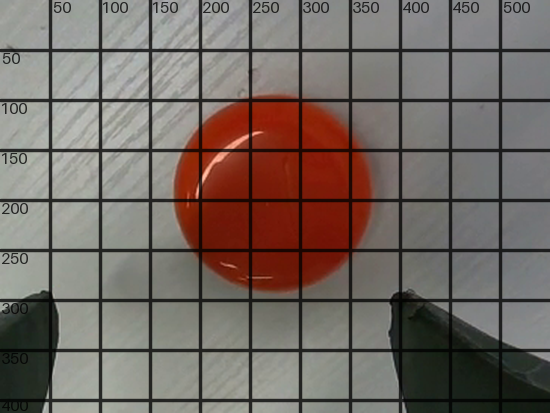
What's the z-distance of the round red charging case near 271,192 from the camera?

approx. 14.0 cm

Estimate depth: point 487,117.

approx. 15.1 cm

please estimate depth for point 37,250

approx. 16.9 cm

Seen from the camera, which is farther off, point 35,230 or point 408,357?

point 35,230

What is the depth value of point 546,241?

approx. 15.5 cm

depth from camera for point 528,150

approx. 15.1 cm

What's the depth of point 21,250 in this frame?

approx. 17.0 cm

